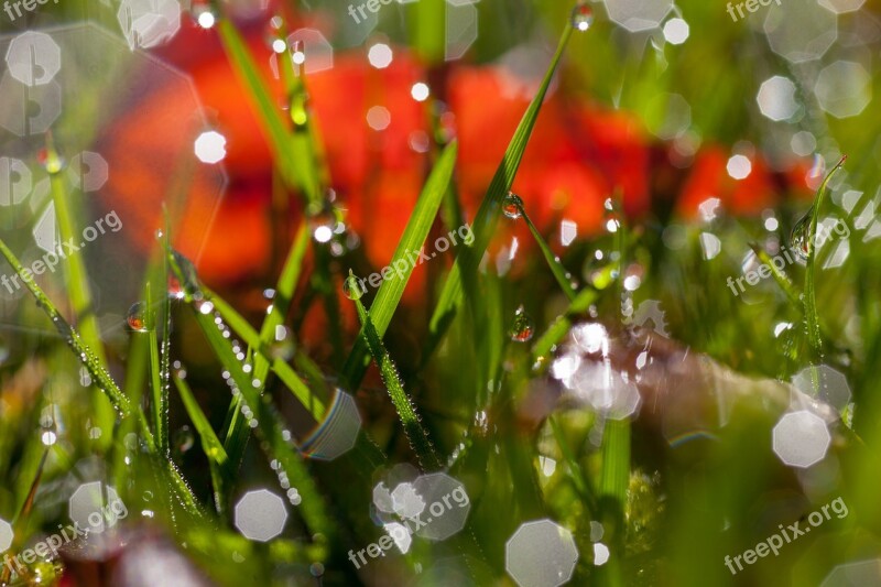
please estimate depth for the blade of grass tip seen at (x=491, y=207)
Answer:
about 6.1 inches
